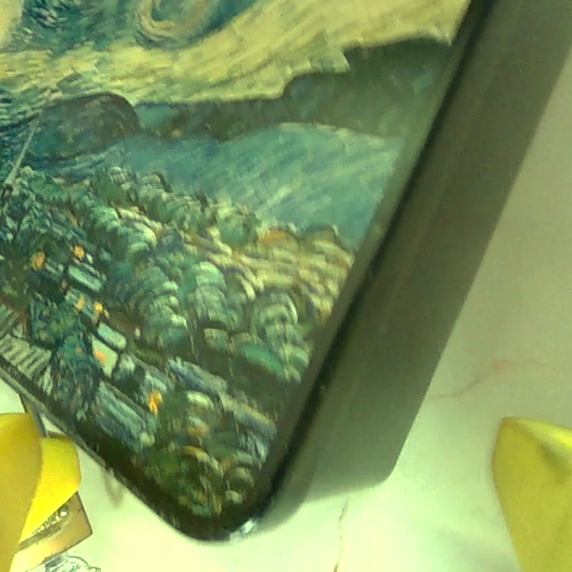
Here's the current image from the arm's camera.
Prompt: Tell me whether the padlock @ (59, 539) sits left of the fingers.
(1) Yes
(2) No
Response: 1

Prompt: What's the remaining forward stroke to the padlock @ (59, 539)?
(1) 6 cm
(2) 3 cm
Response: 2

